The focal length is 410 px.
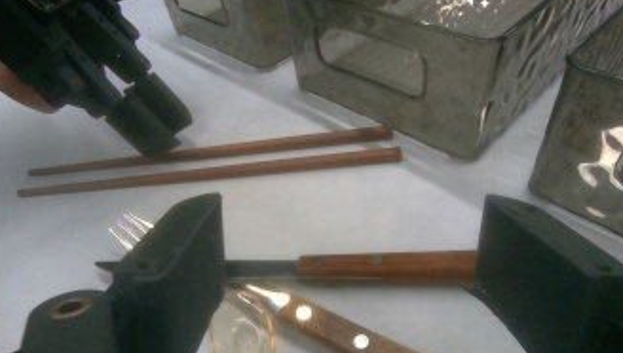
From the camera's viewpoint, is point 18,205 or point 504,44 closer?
point 504,44

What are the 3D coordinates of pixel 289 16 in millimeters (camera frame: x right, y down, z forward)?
(-14, -106, 276)

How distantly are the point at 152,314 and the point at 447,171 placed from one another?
0.670 feet

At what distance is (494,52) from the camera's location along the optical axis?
0.190 metres

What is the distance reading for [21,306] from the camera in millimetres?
211

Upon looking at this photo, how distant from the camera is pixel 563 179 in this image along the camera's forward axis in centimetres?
19.6

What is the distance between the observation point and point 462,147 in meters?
0.234

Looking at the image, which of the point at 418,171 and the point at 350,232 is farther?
the point at 418,171

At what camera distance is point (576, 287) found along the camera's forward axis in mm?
66

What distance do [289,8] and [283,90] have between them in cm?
6.7

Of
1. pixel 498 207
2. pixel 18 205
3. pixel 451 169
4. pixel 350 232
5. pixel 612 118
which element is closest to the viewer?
pixel 498 207

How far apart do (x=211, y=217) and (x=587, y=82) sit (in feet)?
0.516

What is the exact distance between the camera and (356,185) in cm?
24.0

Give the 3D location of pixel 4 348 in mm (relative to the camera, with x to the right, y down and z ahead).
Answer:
(-149, 83, 195)

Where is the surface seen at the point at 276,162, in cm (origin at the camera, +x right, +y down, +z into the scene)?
(-2.2, -0.9, 26.0)

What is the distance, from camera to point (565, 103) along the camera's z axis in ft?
0.577

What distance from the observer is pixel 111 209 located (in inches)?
9.96

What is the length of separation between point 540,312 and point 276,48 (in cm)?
30.3

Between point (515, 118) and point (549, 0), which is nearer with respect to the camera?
point (549, 0)

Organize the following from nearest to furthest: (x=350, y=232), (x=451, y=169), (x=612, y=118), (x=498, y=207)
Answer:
1. (x=498, y=207)
2. (x=612, y=118)
3. (x=350, y=232)
4. (x=451, y=169)

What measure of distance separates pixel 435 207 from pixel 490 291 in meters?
0.131

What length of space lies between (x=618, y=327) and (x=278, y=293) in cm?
14.0

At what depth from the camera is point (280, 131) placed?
286 millimetres
